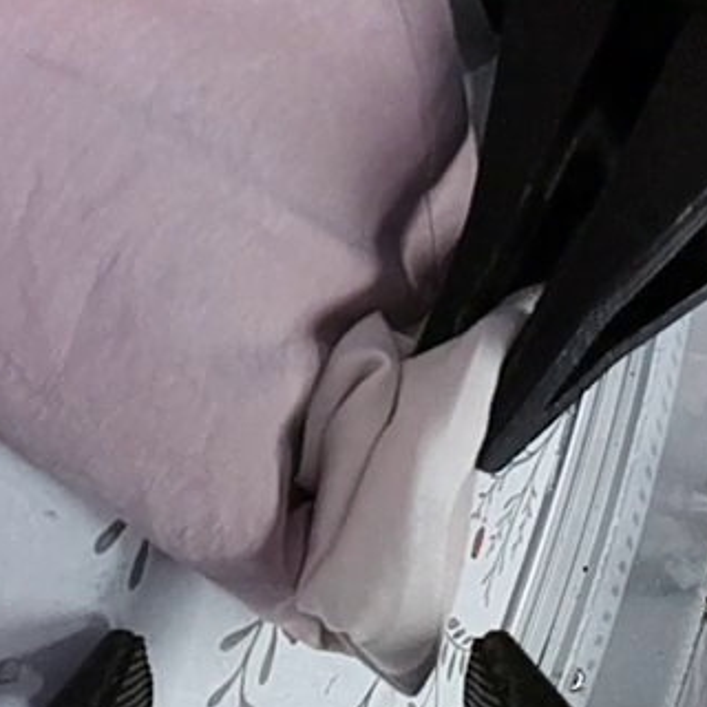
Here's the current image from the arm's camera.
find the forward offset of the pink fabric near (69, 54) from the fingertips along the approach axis About 0.7 inches.
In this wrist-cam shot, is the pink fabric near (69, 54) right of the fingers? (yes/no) No.
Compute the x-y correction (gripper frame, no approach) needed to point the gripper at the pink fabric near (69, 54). 1.0 inches left, then 3.0 inches up.
